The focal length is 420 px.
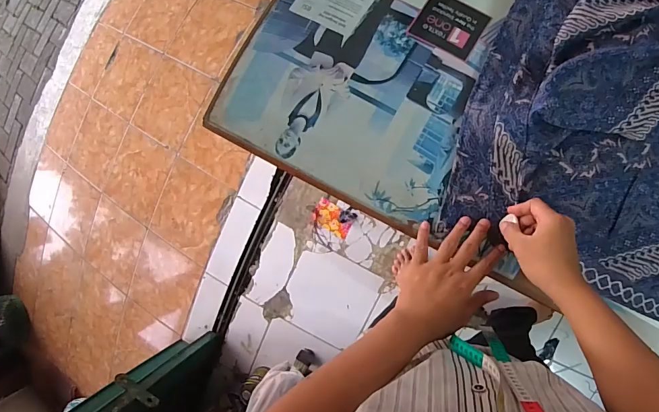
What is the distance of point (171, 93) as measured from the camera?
1.56 m

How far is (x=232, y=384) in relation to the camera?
4.889ft

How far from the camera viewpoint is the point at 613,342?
32.9 centimetres

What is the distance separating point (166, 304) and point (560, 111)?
1578 mm

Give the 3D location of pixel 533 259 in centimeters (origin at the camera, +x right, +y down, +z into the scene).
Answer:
(22.9, 6.0, 42.6)

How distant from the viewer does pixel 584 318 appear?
362mm

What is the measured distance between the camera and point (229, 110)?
585 mm

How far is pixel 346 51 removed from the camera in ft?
1.81

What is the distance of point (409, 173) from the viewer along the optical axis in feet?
1.75

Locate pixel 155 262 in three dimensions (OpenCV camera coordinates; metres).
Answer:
(-0.725, 0.206, 1.580)

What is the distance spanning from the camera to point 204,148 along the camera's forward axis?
152.0 cm

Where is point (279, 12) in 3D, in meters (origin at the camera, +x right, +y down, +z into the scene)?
(-0.091, -0.283, 0.570)

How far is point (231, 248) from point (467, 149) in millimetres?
1135

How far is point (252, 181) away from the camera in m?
1.47
